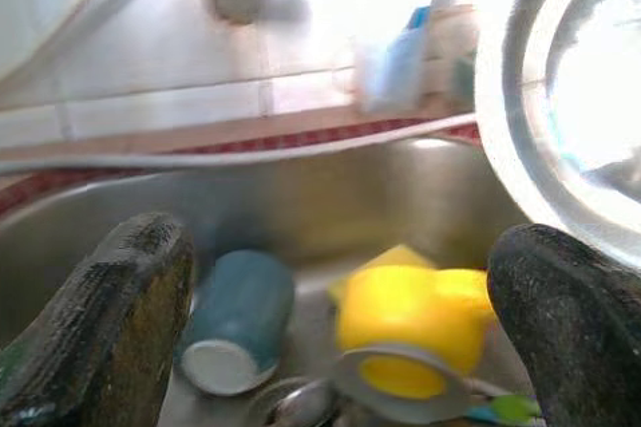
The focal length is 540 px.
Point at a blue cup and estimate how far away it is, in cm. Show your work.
Position in the image: (230, 343)
Opposite edges: (215, 394), (262, 253)
Size in the image = √((262 − 215)² + (394 − 253)²) = 149 px
True size ≈ 11.4 cm
Depth = focal length × true size / size in the image = 540 × 11.4 / 149 = 41.3 cm
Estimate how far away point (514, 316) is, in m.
0.09
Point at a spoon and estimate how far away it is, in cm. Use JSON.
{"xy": [308, 406], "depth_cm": 40.0}
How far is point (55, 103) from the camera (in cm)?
47.7
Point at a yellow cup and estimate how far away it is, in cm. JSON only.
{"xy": [436, 312], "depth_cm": 35.0}
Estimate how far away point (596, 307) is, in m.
0.07
